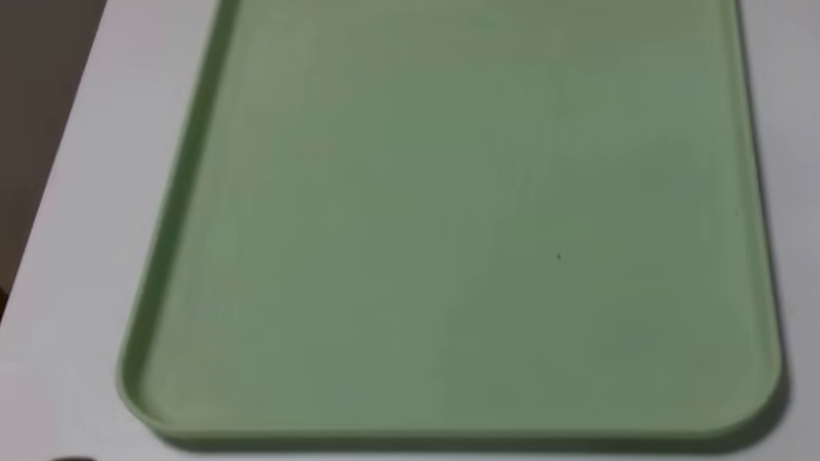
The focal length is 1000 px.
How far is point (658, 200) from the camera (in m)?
0.439
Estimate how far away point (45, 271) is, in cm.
45.1
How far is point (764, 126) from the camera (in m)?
0.460
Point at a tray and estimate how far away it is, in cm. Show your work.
Position in the image: (465, 217)
Endpoints: (177, 158), (754, 158)
Span in the image = 754 − 177 = 577 px
True span ≈ 26.3 cm
Depth = focal length × true span ÷ span in the image = 1000 × 26.3 ÷ 577 = 45.6 cm
